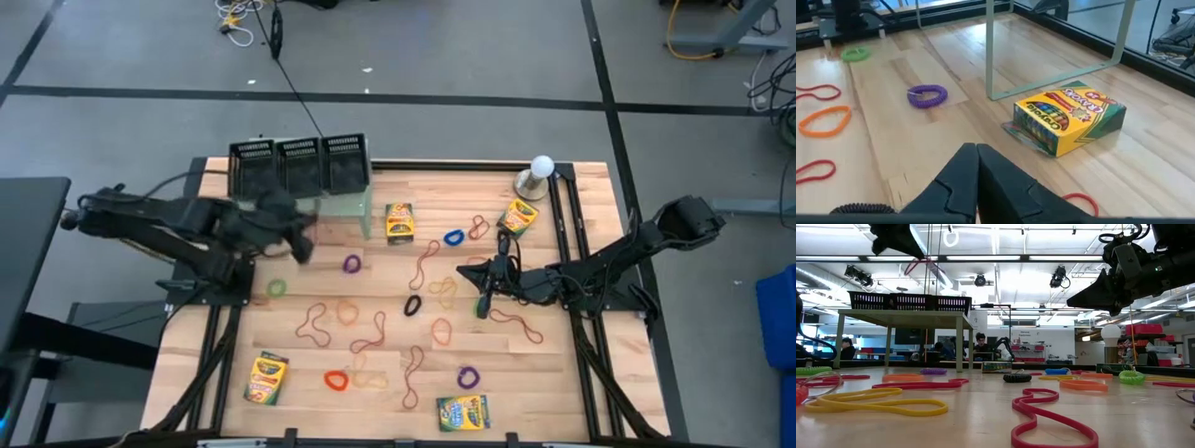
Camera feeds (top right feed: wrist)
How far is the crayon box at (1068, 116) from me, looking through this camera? about 0.313 m
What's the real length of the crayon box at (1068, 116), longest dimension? about 0.107 m
